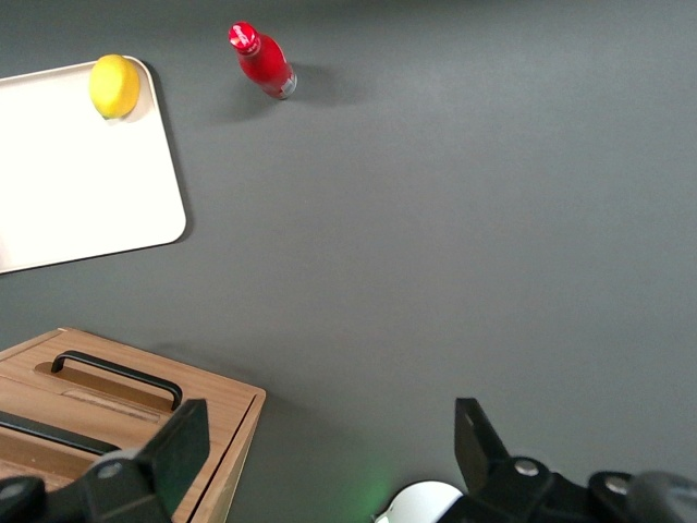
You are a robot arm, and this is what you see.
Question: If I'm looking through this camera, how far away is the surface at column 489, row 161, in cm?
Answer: about 60.7 cm

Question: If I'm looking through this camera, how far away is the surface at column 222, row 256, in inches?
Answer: about 24.7 in

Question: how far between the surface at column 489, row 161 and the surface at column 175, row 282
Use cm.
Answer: about 50.0 cm

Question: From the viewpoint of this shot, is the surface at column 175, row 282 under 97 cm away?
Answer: yes

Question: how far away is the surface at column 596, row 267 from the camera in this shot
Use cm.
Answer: about 63.4 cm

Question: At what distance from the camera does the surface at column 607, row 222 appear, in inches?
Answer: about 24.5 in

